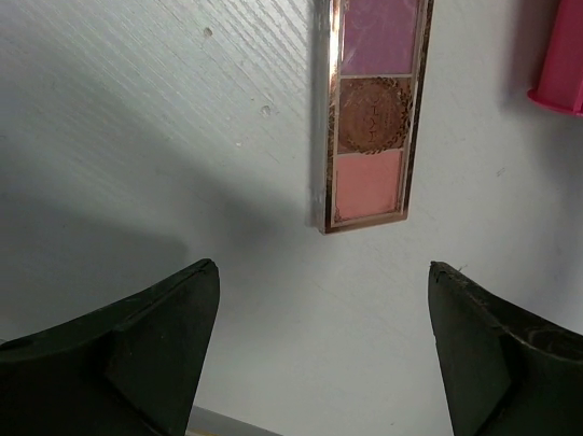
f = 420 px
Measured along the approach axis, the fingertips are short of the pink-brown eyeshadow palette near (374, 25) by 82 mm.
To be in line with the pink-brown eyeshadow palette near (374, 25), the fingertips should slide 19 mm right.
